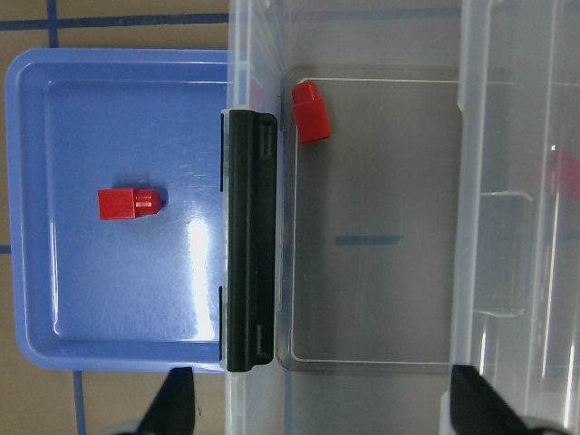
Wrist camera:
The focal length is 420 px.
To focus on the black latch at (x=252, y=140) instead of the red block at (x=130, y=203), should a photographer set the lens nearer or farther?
nearer
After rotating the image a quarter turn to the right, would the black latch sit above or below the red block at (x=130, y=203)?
below
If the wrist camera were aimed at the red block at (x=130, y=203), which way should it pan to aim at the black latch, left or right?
right
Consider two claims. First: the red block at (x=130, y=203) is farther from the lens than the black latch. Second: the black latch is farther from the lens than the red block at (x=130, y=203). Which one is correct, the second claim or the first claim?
the first claim
